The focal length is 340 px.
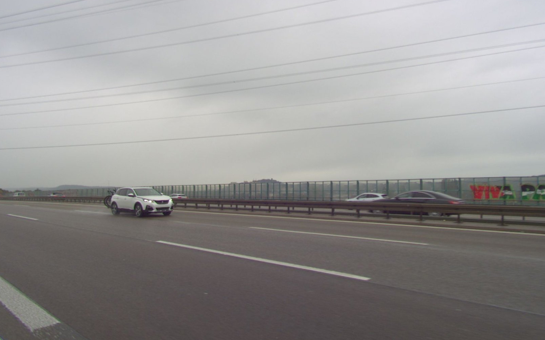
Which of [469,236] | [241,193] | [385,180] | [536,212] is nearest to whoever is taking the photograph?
[469,236]

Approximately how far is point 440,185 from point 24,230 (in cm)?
3114

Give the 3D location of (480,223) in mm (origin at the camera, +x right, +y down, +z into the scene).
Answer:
(6930, 1743, 11193)

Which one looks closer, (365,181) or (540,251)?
(540,251)

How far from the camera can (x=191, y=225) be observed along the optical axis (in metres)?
12.8

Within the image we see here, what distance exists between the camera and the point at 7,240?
966 centimetres

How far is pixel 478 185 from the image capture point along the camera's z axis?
29.3m

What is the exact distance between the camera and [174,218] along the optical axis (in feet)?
52.9

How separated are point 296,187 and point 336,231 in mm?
32118

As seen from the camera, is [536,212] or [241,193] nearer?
[536,212]

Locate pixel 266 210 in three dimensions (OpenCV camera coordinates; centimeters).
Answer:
(-36, 226, 1900)

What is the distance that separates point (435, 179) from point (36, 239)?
3107cm

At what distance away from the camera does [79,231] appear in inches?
458

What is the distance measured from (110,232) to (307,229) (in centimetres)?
652

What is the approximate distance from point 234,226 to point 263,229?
1553 millimetres

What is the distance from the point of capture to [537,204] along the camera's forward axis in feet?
40.5

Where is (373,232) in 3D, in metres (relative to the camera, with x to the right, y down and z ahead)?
(2.98, 1.80, 9.89)

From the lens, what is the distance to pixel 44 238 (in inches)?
393

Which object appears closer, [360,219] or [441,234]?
[441,234]

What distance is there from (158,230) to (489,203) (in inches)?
494

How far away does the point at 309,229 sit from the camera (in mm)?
10851

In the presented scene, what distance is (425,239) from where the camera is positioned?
8.27m

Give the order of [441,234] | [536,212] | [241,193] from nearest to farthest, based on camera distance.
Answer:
[441,234] < [536,212] < [241,193]
